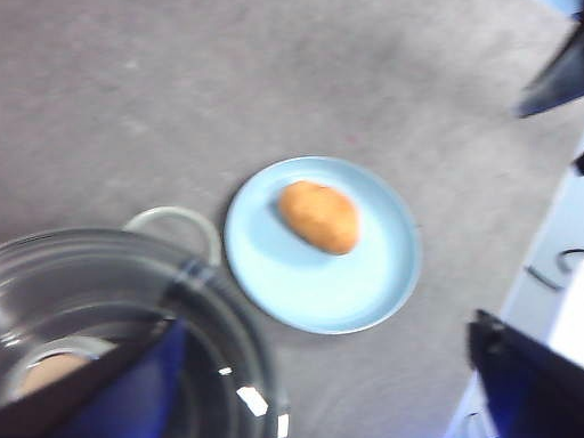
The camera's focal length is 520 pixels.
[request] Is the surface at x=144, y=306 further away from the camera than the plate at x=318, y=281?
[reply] no
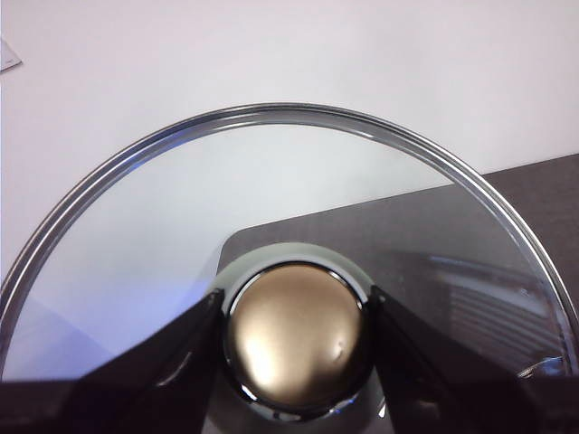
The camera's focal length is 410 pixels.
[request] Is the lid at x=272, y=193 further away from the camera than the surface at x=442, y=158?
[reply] yes
